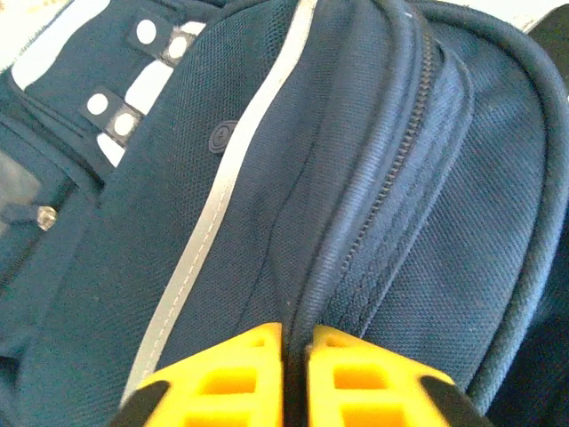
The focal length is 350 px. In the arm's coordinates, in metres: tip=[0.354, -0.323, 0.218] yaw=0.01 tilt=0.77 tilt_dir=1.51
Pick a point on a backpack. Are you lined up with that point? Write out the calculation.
Backpack: at (347, 165)
Spot straight below the gripper: (294, 340)
Offset right in the picture ≈ 0.011 m
Offset up in the picture ≈ 0.041 m
Picture right, in the arm's axes = (cos(yaw), sin(yaw)) = (cos(0.01), sin(0.01)) = (1.000, 0.010)
Picture up, in the arm's axes = (-sin(yaw), cos(yaw)) = (-0.010, 1.000)
Move = offset right × picture right + offset up × picture up = 0.011 × (1.000, 0.010) + 0.041 × (-0.010, 1.000) = (0.011, 0.041) m
New position = tip + move = (0.354, -0.323) + (0.011, 0.041) = (0.365, -0.282) m
Length of the move = √(0.011² + 0.041²) = 0.042 m
Lined up (within 0.02 m)? 0.042 ≥ 0.02, so no
